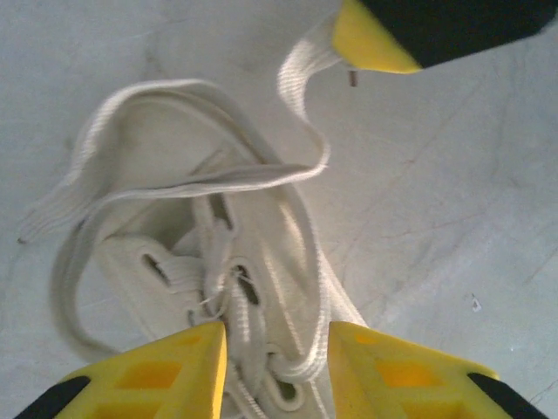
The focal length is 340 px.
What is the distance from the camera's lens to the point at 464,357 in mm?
202

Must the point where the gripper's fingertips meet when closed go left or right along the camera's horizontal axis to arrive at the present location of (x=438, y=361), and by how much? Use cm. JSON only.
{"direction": "right", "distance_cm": 3.2}

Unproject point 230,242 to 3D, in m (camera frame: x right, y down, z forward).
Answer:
(-0.017, 0.012, 0.133)

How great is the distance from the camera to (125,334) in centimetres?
19.3

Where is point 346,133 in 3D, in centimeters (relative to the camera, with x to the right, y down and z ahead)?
(4.0, -4.2, 18.8)

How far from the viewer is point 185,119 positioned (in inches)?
5.34

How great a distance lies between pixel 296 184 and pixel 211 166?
0.064 m

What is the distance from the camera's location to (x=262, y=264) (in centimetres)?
13.1

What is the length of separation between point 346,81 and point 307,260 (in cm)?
10.7

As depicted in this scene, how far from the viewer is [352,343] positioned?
0.249ft

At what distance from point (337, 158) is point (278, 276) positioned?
0.086 metres

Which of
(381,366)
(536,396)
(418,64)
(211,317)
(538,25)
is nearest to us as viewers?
(381,366)

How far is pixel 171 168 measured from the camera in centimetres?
13.6

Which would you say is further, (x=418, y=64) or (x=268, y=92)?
(x=268, y=92)

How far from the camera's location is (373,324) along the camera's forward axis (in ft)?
0.648

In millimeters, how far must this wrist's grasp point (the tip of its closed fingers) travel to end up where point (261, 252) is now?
44

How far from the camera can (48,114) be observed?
181 millimetres

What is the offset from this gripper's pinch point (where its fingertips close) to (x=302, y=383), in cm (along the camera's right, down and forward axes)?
(0.9, 2.4, 2.4)

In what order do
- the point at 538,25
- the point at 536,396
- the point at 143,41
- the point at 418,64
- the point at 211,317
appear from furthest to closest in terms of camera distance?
the point at 536,396 > the point at 143,41 > the point at 211,317 > the point at 418,64 > the point at 538,25

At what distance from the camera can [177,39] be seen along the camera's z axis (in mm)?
180

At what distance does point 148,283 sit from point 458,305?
0.171 meters

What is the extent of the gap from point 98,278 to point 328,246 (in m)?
0.129

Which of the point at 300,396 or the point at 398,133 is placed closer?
the point at 300,396

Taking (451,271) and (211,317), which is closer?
(211,317)

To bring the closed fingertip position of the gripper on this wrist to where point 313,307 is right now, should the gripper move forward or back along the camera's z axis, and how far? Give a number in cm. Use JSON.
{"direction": "forward", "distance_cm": 3.3}

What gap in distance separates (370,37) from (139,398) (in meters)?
0.118

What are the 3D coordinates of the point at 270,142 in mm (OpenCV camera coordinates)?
(-2, -37, 187)
